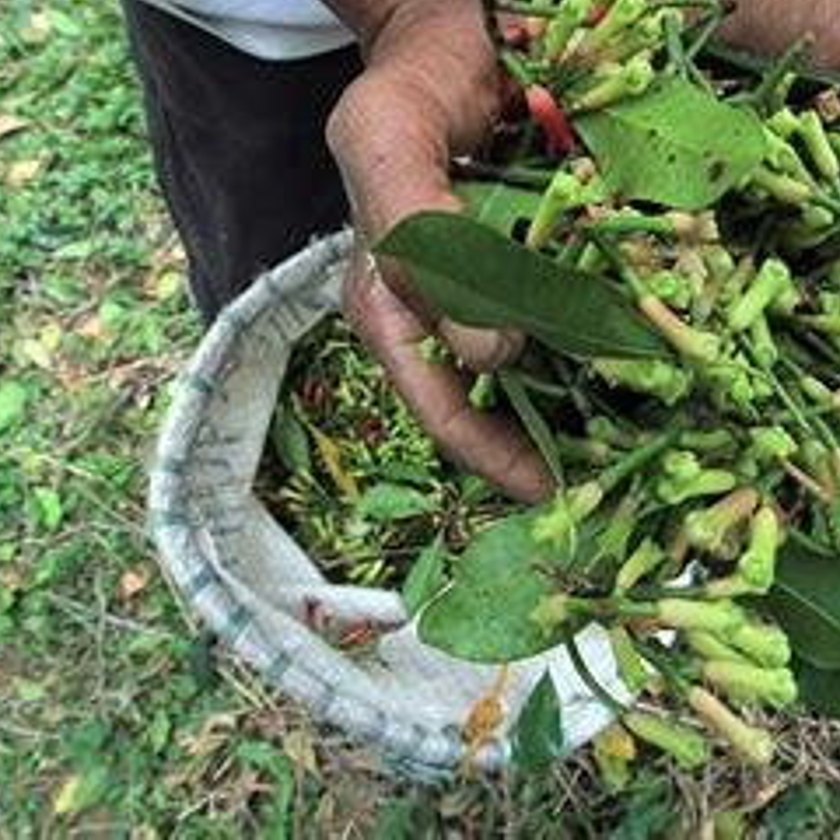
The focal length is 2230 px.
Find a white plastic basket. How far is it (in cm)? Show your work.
Location: (285, 575)
Edge pixels: (187, 365), (453, 764)
Apparent span = √((453 - 187)² + (764 - 365)²) = 480 px
Actual span ≈ 24.3 cm
Depth = focal length · actual span / apparent span = 2230 · 24.3 / 480 = 112.9 cm
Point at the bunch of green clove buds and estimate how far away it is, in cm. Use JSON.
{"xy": [722, 327], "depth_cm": 82.4}
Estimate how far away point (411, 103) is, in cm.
84.6
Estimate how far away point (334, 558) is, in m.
1.224
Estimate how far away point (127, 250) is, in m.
1.518
